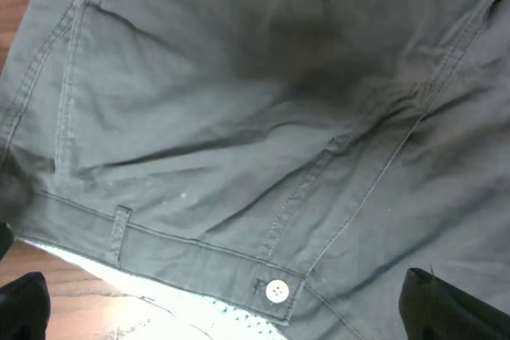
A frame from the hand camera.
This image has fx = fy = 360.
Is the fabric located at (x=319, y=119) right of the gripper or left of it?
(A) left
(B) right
B
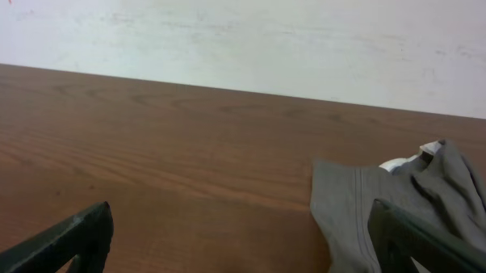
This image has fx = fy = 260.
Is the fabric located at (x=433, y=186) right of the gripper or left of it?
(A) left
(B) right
B
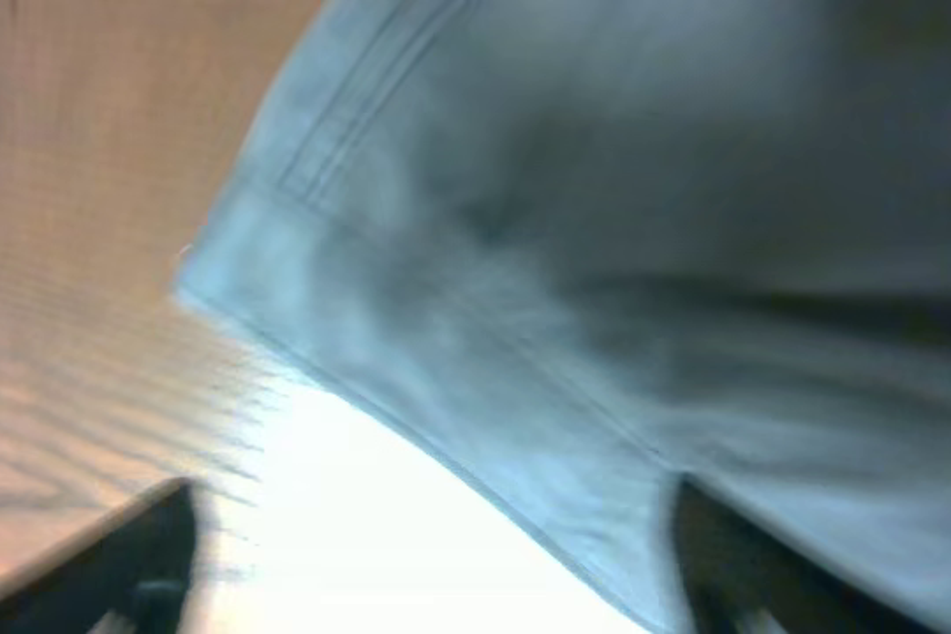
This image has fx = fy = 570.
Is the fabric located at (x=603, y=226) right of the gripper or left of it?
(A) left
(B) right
B
